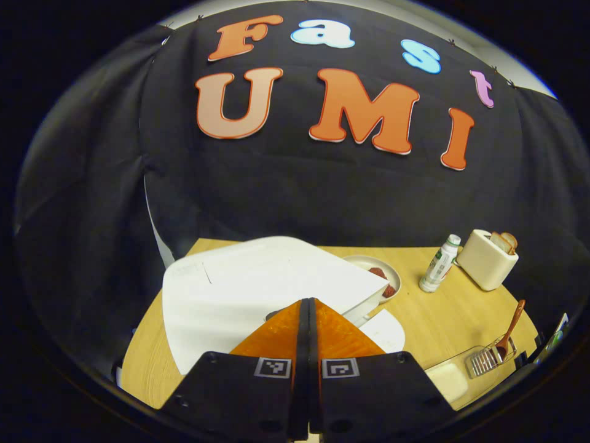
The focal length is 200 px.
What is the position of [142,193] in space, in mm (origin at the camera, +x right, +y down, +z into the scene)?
(-669, -139, 658)

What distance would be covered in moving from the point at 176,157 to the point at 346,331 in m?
0.848

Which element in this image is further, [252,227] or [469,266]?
[252,227]

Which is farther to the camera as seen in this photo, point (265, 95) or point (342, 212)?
point (342, 212)

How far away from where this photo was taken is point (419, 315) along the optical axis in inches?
14.23

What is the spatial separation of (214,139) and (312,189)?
41.8cm

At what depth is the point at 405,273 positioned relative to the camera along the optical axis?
531mm

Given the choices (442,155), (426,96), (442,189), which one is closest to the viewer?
(426,96)

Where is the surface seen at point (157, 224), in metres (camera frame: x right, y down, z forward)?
(-0.665, 0.016, 0.782)

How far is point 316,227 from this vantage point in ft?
2.443

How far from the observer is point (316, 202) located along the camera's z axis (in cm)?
69.3

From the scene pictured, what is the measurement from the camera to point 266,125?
1.886 ft

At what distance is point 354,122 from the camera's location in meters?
0.539

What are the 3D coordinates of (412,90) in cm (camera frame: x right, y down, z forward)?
(40.3, -53.4, 44.8)

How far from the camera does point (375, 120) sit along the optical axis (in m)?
0.527

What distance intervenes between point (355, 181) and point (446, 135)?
0.445 meters

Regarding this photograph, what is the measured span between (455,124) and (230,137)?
34.12 inches

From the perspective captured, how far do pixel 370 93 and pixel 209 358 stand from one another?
0.746m

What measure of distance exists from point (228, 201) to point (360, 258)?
0.531 m

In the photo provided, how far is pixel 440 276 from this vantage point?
0.383m

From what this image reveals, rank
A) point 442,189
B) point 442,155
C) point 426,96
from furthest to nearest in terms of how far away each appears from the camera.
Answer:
point 442,189, point 442,155, point 426,96

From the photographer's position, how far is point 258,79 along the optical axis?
1.595 feet

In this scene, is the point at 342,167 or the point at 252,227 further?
the point at 252,227
